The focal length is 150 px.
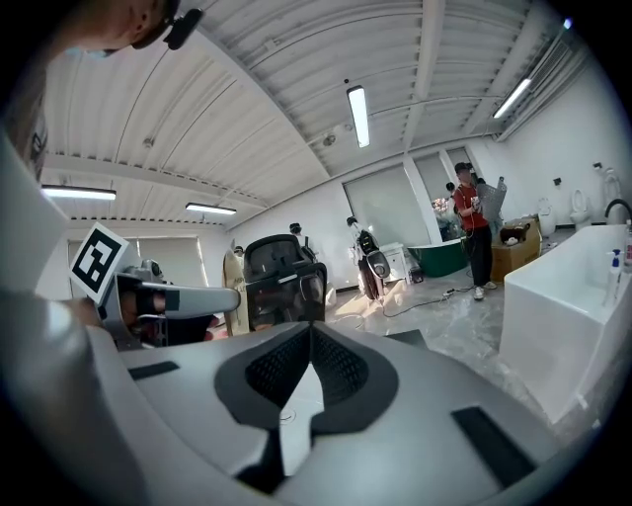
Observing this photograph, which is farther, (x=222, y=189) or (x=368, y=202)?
(x=368, y=202)

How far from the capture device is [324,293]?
829 millimetres

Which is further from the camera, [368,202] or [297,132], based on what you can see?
[368,202]

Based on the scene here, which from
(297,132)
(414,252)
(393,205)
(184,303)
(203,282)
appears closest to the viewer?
(184,303)

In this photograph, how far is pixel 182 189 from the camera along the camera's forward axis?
6.264ft

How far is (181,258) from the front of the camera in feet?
10.996

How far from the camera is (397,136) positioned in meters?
2.402

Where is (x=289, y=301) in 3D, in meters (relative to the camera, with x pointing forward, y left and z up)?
(0.667, 0.112, -0.236)

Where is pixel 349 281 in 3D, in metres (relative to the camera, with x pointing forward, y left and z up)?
(3.411, -0.824, -0.709)

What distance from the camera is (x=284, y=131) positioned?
5.906 ft

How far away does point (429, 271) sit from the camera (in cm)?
242.5

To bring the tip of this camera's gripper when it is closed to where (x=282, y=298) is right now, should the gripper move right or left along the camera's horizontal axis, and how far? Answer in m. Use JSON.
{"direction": "left", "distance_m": 0.133}

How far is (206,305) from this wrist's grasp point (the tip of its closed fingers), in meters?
0.094

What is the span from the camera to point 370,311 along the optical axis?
2047 mm

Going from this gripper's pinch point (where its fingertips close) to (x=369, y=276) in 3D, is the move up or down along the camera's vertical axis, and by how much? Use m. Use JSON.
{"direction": "down", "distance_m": 0.365}

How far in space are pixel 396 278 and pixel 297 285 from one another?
2619 mm

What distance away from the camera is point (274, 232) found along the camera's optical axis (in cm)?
406.3

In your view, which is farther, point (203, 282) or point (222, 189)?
point (203, 282)

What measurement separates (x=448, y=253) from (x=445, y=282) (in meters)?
0.555

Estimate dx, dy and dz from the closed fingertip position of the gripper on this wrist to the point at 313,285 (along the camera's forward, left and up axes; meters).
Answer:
(0.664, -0.005, -0.126)

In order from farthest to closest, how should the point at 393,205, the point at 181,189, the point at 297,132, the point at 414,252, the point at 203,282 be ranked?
1. the point at 203,282
2. the point at 393,205
3. the point at 414,252
4. the point at 181,189
5. the point at 297,132

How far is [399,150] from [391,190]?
3.012ft

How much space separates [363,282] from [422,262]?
125.8 cm

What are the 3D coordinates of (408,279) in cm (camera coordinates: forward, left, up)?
(257.6, -182.1, -54.5)

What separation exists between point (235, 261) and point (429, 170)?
422.7 centimetres

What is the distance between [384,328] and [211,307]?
6.169ft

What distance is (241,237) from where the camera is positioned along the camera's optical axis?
4.485 m
